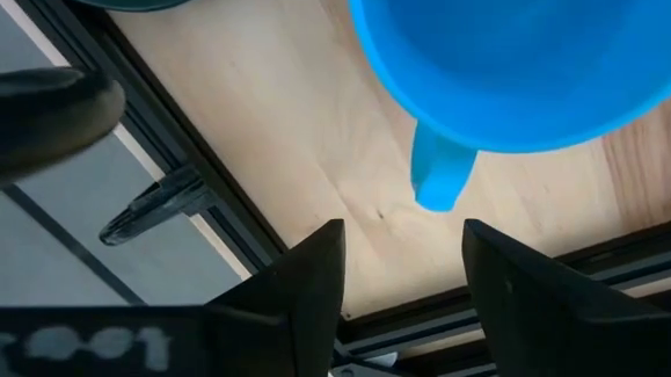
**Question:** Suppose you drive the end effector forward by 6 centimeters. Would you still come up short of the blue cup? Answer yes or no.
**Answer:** No

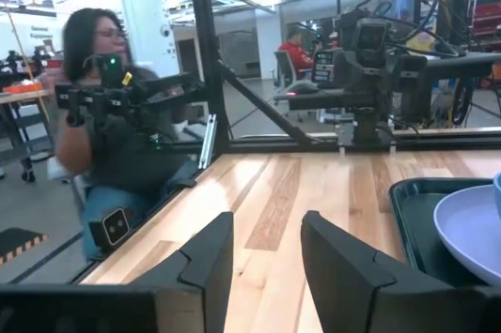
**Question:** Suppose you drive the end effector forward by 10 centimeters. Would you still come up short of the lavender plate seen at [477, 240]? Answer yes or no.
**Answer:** Yes

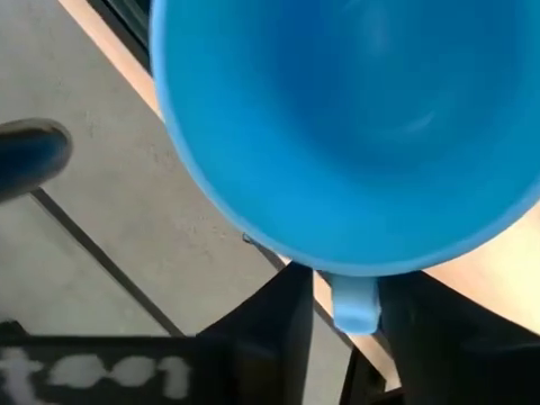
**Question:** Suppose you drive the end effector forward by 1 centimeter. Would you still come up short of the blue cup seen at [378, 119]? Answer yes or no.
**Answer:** Yes

